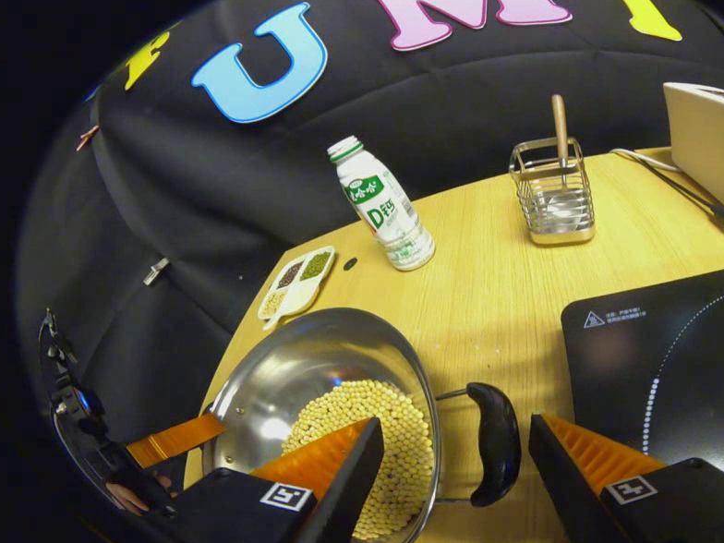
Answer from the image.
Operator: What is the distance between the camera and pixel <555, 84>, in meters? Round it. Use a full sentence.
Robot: From the viewpoint of this photo, pixel <555, 84> is 0.37 meters away.
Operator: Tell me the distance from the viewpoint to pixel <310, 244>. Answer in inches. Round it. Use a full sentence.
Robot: Pixel <310, 244> appears at a camera distance of 27 inches.
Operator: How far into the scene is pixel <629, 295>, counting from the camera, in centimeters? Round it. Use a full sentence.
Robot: The distance between the lens and pixel <629, 295> is 14 centimeters.
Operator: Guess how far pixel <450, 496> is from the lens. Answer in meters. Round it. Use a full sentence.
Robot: The distance from the camera to pixel <450, 496> is 0.15 meters.
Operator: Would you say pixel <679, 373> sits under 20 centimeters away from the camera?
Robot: Yes
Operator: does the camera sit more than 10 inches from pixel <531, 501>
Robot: No
